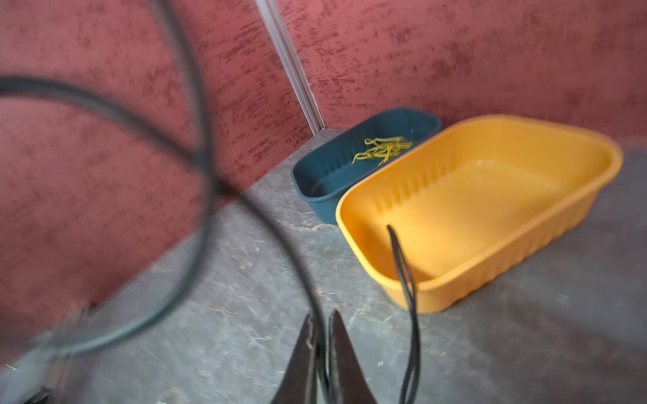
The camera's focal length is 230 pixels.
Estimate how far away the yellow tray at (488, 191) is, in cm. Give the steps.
Actual span: about 17.4 cm
Opposite edges: (443, 130), (523, 259)
Span in the image = sqrt((523 - 443)^2 + (259 - 130)^2) = 152 px
Distance = focal length * actual span / span in the image = 230 * 17.4 / 152 = 26.3 cm
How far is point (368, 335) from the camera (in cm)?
22.9
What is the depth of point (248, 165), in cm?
67.1
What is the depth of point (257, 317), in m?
0.300
